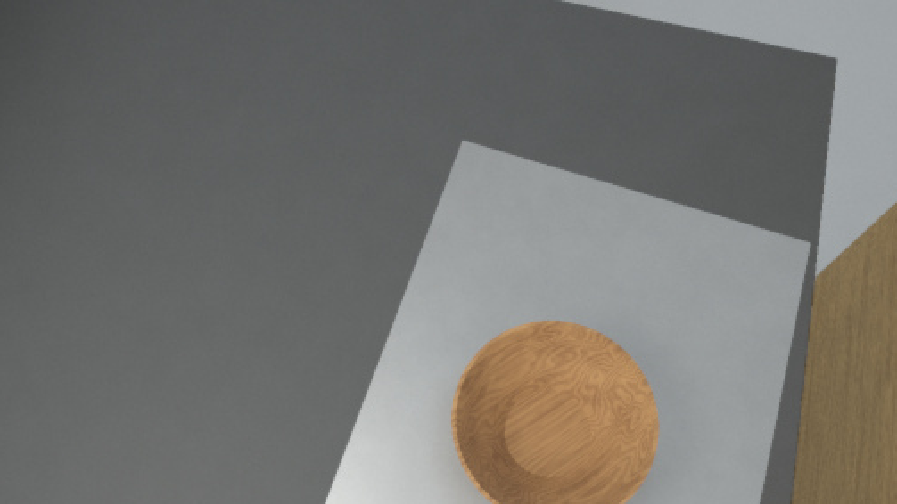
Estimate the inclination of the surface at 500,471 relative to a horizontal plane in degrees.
51 degrees
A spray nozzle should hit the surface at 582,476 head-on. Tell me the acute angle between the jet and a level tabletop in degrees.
41 degrees
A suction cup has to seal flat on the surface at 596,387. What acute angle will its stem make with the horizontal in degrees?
39 degrees
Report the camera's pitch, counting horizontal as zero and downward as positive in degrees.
68 degrees
